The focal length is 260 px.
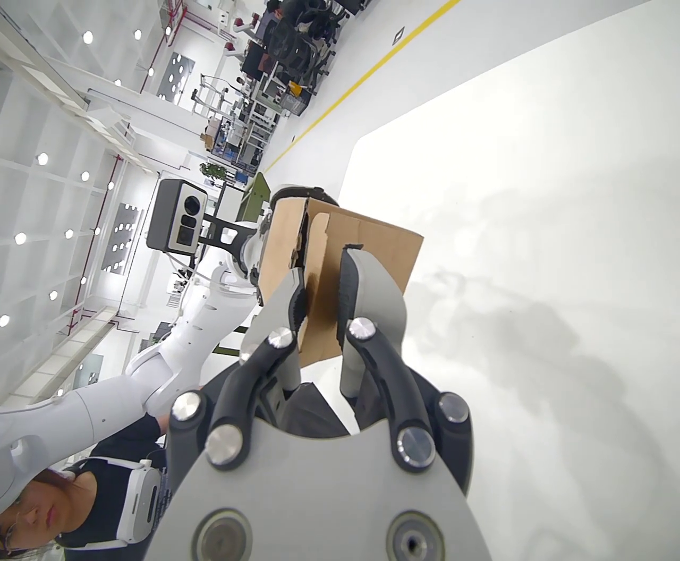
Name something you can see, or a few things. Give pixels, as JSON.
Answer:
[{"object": "carton", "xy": [371, 250]}]

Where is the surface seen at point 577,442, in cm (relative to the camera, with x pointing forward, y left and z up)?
(17.8, -20.2, -13.9)

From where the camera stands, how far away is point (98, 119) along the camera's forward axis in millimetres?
3858

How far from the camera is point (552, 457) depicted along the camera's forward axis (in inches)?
7.48

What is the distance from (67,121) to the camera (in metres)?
4.013

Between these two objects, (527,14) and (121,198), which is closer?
(527,14)

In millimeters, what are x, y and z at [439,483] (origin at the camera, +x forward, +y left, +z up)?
(50, -24, -45)

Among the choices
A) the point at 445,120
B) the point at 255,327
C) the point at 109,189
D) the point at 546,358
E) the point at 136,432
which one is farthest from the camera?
the point at 109,189

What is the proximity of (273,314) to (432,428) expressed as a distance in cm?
6.6

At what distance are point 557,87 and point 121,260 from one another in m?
7.456

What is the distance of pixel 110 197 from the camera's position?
5597 millimetres

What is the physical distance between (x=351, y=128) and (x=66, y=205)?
5610 mm

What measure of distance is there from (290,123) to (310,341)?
5480 mm

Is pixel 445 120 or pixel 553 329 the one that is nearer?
pixel 553 329

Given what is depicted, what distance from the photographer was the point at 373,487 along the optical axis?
0.050 metres

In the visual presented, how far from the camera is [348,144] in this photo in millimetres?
2337

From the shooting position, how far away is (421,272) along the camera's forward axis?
37.2cm

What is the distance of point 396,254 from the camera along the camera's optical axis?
0.539 feet
